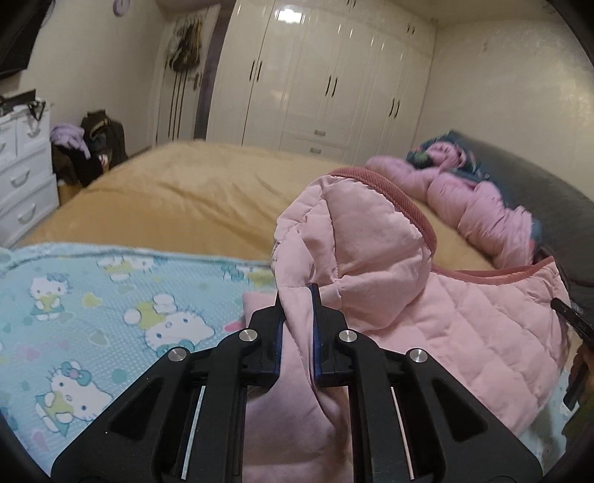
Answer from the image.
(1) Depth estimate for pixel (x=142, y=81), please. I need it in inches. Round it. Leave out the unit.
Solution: 69
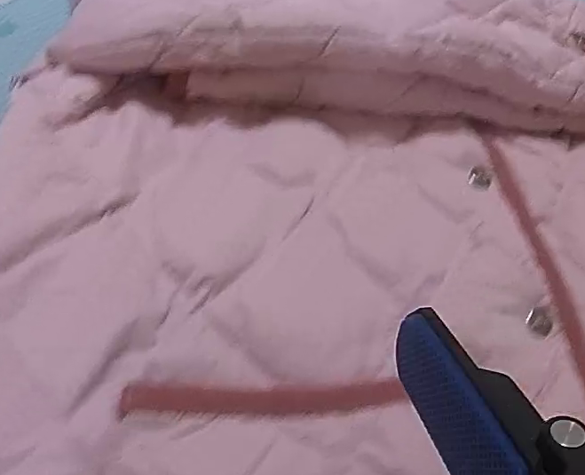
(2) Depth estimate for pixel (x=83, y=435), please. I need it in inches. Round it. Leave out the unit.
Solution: 7
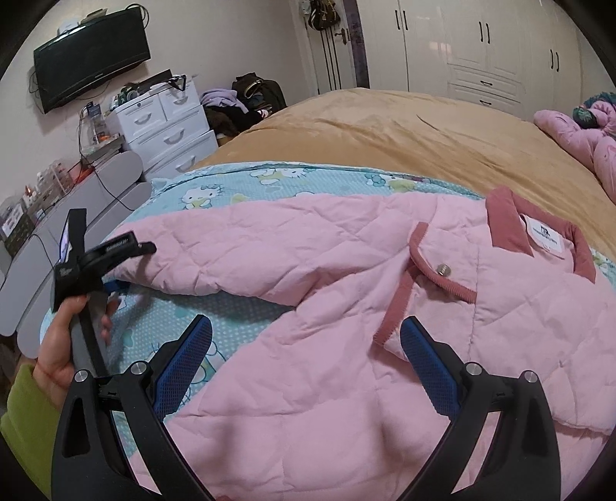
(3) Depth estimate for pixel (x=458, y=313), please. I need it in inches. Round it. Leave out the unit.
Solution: 6
